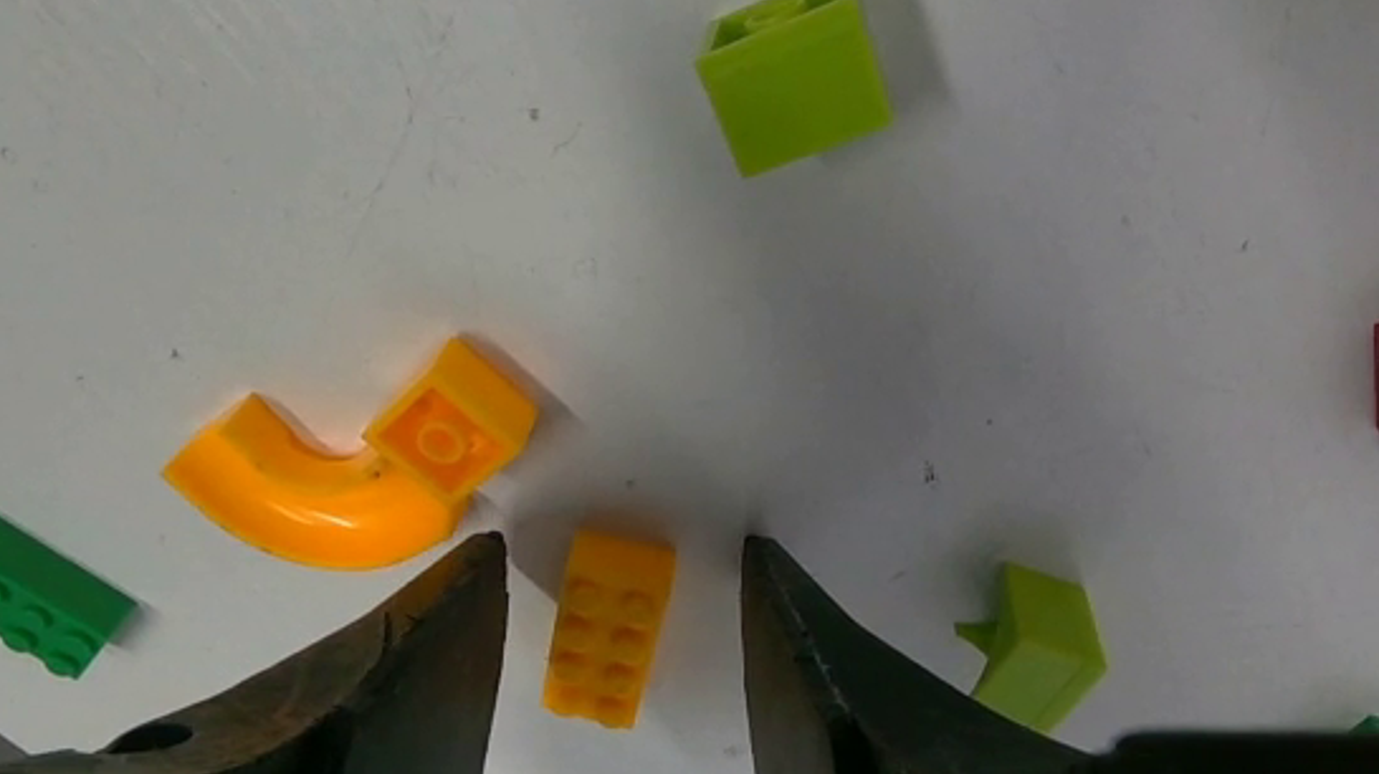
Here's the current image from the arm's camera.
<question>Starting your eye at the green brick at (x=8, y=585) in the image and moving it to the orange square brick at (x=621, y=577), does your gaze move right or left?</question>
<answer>Right.</answer>
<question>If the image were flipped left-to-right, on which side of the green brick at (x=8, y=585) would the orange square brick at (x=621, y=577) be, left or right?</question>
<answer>Left.</answer>
